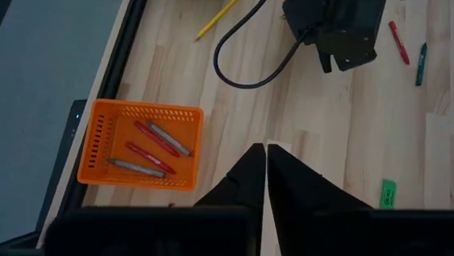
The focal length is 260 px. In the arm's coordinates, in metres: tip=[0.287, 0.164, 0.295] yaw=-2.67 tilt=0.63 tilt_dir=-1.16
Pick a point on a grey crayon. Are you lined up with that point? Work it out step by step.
Grey crayon: at (152, 126)
Spot straight below the gripper: (246, 179)
Gap right in the picture ≈ -0.145 m
Gap up in the picture ≈ 0.079 m
Picture right, in the arm's axes = (cos(yaw), sin(yaw)) = (cos(-2.67), sin(-2.67)) = (-0.891, -0.454)
Picture up, in the arm's axes = (-sin(yaw), cos(yaw)) = (0.454, -0.891)
Move = gap right × picture right + gap up × picture up = -0.145 × (-0.891, -0.454) + 0.079 × (0.454, -0.891) = (0.165, -0.005) m
Target = tip + move = (0.287, 0.164) + (0.165, -0.005) = (0.452, 0.159) m
Length of the move = √(0.165² + (-0.005)²) = 0.165 m
Lined up (within 0.02 m)? 0.165 ≥ 0.02, so no
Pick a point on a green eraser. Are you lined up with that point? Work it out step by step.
Green eraser: at (387, 200)
Spot straight below the gripper: (246, 179)
Gap right in the picture ≈ 0.228 m
Gap up in the picture ≈ -0.034 m
Picture right, in the arm's axes = (cos(yaw), sin(yaw)) = (cos(-2.67), sin(-2.67)) = (-0.891, -0.454)
Picture up, in the arm's axes = (-sin(yaw), cos(yaw)) = (0.454, -0.891)
Move = gap right × picture right + gap up × picture up = 0.228 × (-0.891, -0.454) + (-0.034) × (0.454, -0.891) = (-0.219, -0.073) m
Target = tip + move = (0.287, 0.164) + (-0.219, -0.073) = (0.068, 0.091) m
Length of the move = √((-0.219)² + (-0.073)²) = 0.231 m
Lined up (within 0.02 m)? 0.231 ≥ 0.02, so no
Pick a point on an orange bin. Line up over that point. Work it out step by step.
Orange bin: at (113, 130)
Spot straight below the gripper: (246, 179)
Gap right in the picture ≈ -0.203 m
Gap up in the picture ≈ 0.072 m
Picture right, in the arm's axes = (cos(yaw), sin(yaw)) = (cos(-2.67), sin(-2.67)) = (-0.891, -0.454)
Picture up, in the arm's axes = (-sin(yaw), cos(yaw)) = (0.454, -0.891)
Move = gap right × picture right + gap up × picture up = -0.203 × (-0.891, -0.454) + 0.072 × (0.454, -0.891) = (0.214, 0.028) m
Target = tip + move = (0.287, 0.164) + (0.214, 0.028) = (0.501, 0.192) m
Length of the move = √(0.214² + 0.028²) = 0.216 m
Already lined up (within 0.02 m)? 0.216 ≥ 0.02, so no
